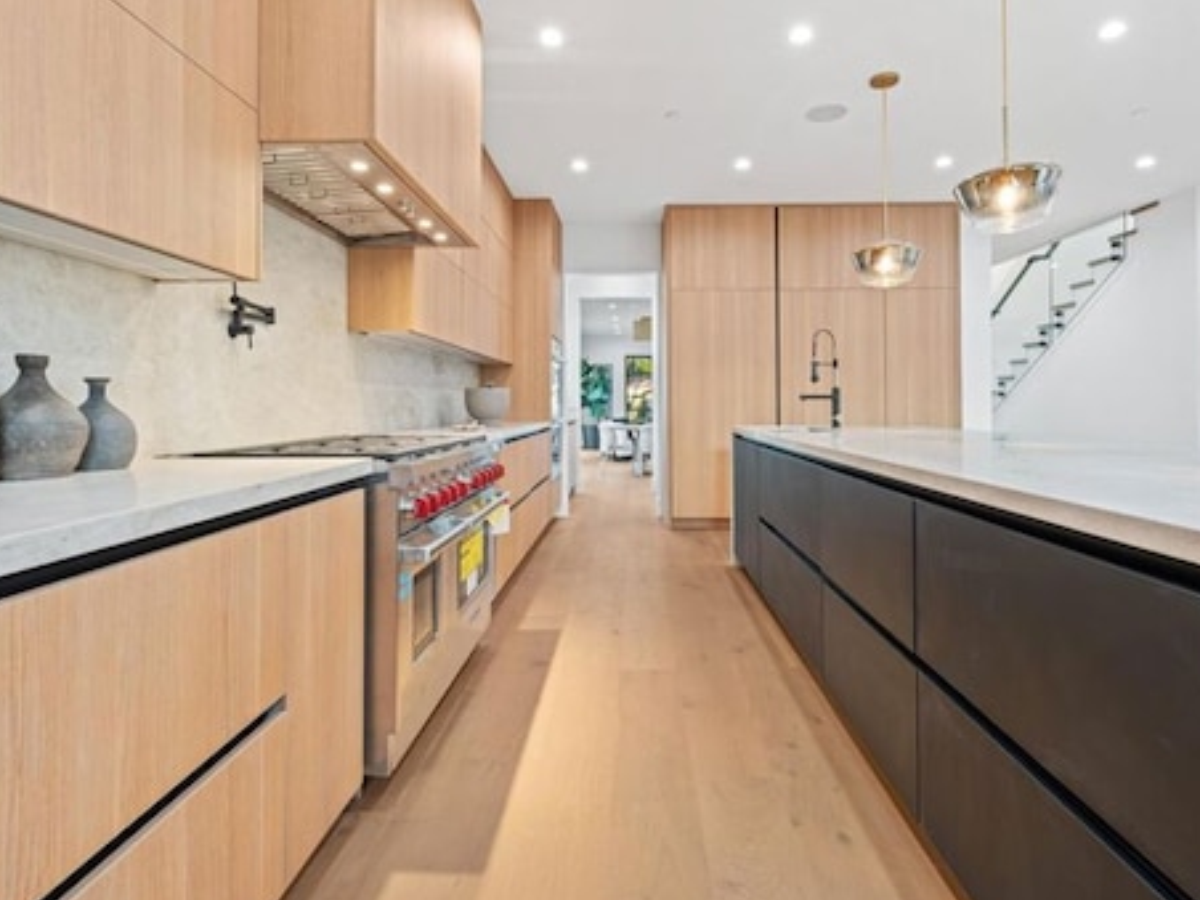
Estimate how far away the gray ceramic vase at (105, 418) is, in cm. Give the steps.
Edges: (106, 377), (104, 470)
Real span ≈ 21.9 cm
Apparent span = √((106 - 104)² + (470 - 377)²) = 93 px
Focal length ≈ 660 px
Distance = focal length · real span / apparent span = 660 · 21.9 / 93 = 155.4 cm
